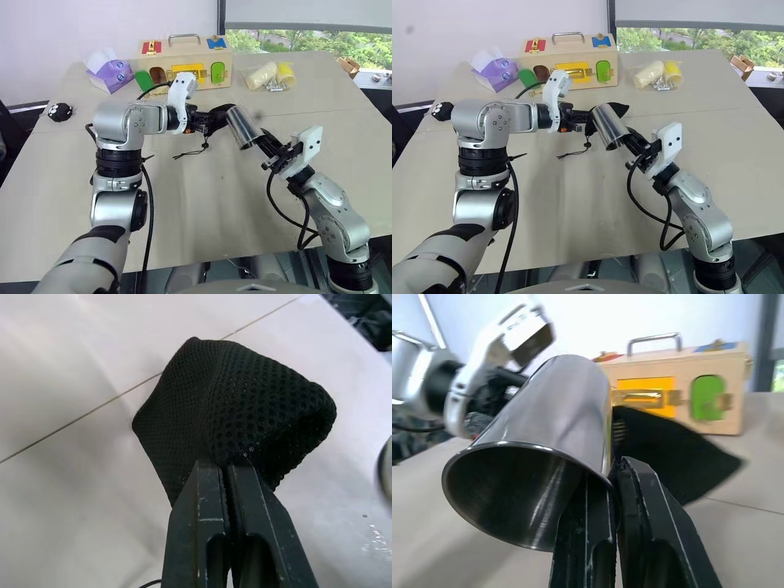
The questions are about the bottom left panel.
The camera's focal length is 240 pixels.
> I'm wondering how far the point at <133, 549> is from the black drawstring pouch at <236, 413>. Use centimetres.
15.4 cm
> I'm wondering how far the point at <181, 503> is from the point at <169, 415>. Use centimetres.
10.1 cm
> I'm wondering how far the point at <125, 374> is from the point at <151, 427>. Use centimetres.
11.5 cm
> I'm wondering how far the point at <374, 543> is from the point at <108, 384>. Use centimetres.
33.3 cm
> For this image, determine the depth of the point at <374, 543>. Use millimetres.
265 mm
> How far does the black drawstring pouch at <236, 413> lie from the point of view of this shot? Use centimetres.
9.2 cm
